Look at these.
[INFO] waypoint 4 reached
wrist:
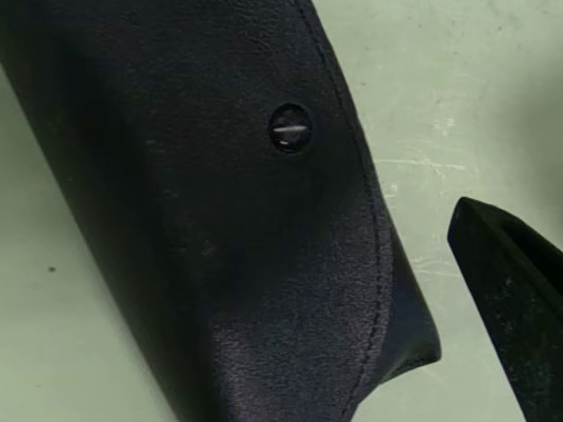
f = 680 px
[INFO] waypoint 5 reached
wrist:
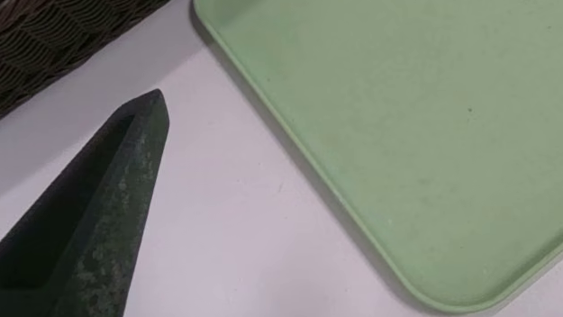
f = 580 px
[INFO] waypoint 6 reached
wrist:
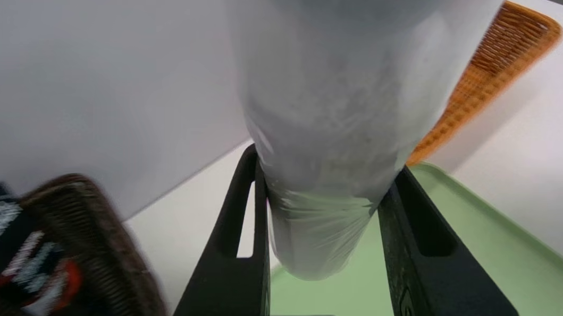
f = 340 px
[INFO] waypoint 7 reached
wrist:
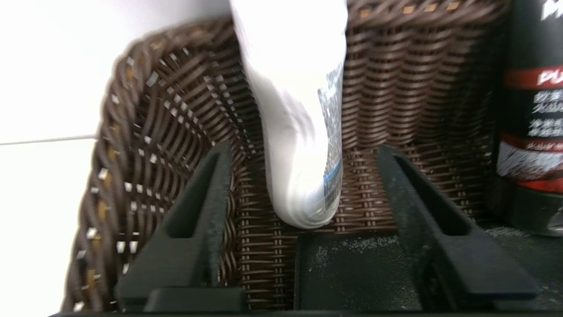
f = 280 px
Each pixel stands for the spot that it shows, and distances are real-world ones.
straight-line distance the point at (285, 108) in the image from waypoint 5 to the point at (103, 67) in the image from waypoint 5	13 cm
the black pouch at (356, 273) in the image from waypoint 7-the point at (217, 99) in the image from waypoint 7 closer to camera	the black pouch at (356, 273) in the image from waypoint 7
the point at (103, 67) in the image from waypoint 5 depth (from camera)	39 cm
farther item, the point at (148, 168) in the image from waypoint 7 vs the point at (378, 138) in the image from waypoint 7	the point at (378, 138) in the image from waypoint 7
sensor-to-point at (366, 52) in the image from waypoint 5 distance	34 cm
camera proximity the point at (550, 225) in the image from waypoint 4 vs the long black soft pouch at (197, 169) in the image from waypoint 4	the long black soft pouch at (197, 169) in the image from waypoint 4
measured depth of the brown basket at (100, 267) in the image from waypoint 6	36 cm
